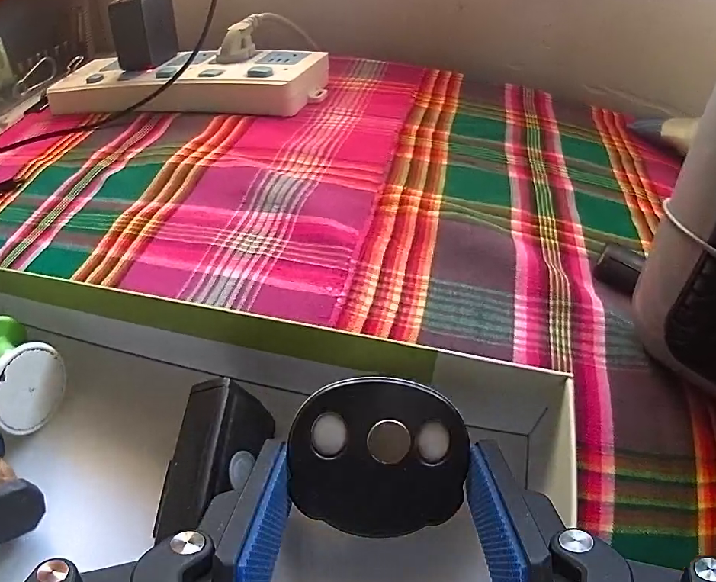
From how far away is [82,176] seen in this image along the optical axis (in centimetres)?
25.7

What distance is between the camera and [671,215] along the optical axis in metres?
0.133

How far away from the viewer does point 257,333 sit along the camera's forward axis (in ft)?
0.431

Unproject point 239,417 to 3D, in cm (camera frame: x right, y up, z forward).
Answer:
(-3.3, -3.4, 12.2)

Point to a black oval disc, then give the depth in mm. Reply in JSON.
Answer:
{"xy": [380, 456], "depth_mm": 107}

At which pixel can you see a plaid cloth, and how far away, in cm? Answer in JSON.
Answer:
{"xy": [303, 189], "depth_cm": 22.9}

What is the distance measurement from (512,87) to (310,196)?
231mm

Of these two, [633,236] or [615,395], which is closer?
[615,395]

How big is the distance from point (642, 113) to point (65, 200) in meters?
0.454

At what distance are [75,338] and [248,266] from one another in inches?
3.09

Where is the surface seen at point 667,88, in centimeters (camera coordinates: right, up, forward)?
(27.3, 19.0, 32.6)

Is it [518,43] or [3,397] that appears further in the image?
[518,43]

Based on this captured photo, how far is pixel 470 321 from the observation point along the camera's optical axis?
0.175 meters

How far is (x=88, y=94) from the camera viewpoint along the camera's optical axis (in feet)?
1.056

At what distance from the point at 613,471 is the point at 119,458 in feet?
0.533

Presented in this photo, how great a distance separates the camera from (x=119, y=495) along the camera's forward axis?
122 millimetres

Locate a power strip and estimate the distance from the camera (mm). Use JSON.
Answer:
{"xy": [189, 82], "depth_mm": 298}

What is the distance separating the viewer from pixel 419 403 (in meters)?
0.113

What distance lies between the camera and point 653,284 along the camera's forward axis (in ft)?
0.476

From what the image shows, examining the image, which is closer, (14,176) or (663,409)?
(663,409)
